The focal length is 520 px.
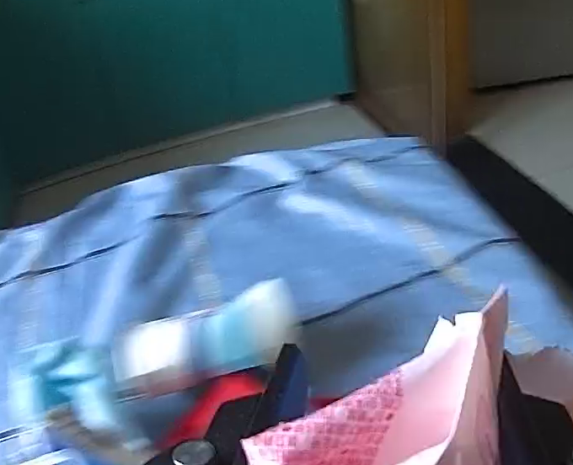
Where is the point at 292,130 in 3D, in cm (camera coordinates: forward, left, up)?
(171.3, -1.6, 34.1)

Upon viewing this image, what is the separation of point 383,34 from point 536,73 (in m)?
0.73

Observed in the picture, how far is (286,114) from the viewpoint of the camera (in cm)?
182.0

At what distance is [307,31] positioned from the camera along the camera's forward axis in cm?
165.8

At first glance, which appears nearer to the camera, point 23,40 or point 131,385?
point 131,385

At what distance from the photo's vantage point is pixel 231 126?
1780 mm

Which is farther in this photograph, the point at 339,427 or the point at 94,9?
the point at 94,9

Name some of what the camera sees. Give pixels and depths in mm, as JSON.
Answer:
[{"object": "paper cup", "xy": [209, 336], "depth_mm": 245}, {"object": "blue tablecloth", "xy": [243, 227], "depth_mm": 414}, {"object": "blue cloth", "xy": [74, 387], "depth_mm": 234}]

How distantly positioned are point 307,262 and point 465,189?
0.485 ft

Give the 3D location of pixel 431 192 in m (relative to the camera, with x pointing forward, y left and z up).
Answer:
(0.406, -0.116, 0.033)

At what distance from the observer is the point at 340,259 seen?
36.1 cm

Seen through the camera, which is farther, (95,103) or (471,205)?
(95,103)

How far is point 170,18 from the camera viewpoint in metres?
1.53

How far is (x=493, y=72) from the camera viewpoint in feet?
5.58

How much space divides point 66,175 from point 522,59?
66.86 inches

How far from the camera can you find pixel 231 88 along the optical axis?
1706 millimetres

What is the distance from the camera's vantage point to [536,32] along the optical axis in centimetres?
165.1

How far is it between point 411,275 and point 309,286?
2.68 inches
